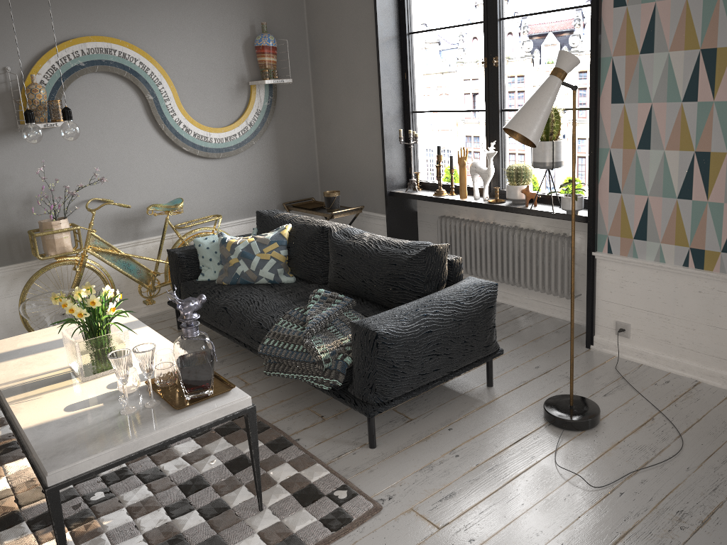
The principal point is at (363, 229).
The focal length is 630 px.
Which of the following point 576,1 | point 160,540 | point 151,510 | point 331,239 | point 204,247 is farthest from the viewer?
point 576,1

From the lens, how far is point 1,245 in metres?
4.17

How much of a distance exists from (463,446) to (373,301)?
1022mm

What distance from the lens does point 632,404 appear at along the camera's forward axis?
3.09 m

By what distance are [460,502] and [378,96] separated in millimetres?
3212

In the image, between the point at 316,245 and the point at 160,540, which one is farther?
the point at 316,245

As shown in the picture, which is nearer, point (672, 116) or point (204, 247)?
point (672, 116)

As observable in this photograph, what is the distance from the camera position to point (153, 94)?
4.63 m

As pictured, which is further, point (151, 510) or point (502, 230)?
point (502, 230)

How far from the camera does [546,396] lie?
10.6ft

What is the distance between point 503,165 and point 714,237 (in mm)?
1524

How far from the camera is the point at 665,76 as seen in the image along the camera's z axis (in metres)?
3.15

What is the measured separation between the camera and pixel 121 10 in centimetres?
445

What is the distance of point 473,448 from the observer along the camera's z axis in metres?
2.80

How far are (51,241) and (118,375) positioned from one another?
2.27 meters

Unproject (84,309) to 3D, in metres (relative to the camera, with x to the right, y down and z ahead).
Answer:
(-1.12, 0.32, 2.51)

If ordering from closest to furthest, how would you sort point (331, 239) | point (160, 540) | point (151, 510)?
point (160, 540), point (151, 510), point (331, 239)

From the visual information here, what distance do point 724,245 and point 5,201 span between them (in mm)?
4281

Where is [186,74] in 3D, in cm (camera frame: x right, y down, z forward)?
(-136, -119, 481)

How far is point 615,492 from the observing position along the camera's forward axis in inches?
96.8

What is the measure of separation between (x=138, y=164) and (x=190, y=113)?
57 centimetres

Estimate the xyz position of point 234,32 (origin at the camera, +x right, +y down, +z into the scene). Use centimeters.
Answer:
(-103, -157, 501)

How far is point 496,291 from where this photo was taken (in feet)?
10.5
